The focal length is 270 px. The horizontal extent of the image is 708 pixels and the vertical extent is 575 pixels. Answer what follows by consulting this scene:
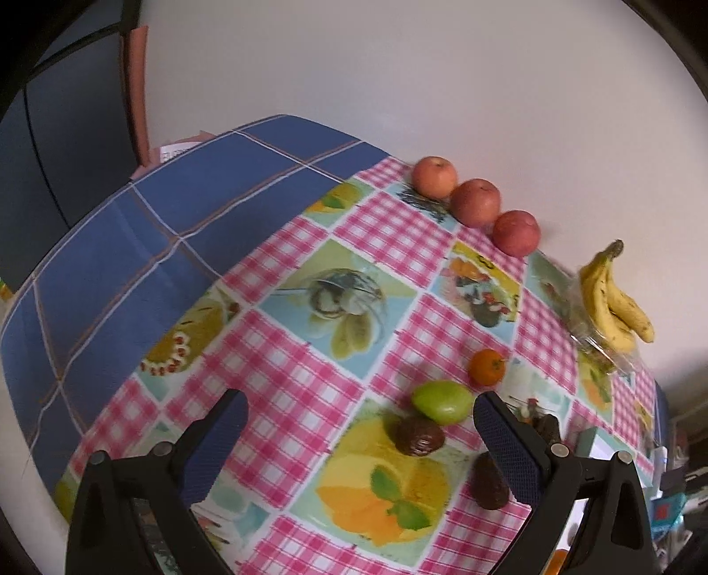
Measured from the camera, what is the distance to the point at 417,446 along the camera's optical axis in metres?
0.177

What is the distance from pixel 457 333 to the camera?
0.266 metres

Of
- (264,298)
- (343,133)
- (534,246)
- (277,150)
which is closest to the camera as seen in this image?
(264,298)

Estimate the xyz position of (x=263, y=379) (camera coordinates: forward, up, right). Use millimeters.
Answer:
(201, -54, -76)

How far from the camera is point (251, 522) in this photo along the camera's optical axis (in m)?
0.142

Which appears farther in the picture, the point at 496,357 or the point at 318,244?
the point at 318,244

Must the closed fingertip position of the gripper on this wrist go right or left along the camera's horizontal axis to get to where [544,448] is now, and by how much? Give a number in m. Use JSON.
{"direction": "right", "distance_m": 0.059}

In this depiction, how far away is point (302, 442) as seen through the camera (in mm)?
184

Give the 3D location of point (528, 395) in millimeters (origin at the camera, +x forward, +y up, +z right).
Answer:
(247, -92, 187)

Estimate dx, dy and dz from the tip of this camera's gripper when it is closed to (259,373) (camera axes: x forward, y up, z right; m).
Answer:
(0.073, -0.015, -0.078)

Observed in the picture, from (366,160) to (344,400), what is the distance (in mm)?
380

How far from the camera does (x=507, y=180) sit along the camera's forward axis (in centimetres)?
36.5

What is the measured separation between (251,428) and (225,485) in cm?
5.1

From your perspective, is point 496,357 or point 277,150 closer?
point 496,357

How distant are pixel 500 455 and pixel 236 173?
0.417m

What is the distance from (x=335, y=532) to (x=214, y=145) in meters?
0.551

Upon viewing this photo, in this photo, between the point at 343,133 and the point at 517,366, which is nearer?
the point at 517,366

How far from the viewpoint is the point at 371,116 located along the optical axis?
408 millimetres

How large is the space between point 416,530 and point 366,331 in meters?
0.182

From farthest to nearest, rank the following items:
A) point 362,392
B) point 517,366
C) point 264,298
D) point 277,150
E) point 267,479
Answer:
point 277,150
point 517,366
point 264,298
point 362,392
point 267,479

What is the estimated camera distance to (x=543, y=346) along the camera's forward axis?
0.282 metres

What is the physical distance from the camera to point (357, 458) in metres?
0.187

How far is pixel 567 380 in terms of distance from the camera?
263 millimetres

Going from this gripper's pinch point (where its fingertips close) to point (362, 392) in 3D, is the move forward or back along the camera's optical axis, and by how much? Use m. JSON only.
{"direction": "forward", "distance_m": 0.085}

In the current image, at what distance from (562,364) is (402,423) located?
24.5 centimetres

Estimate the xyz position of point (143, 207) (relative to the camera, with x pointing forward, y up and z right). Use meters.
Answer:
(0.260, 0.139, -0.289)

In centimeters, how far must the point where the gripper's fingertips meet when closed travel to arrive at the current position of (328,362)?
9.5
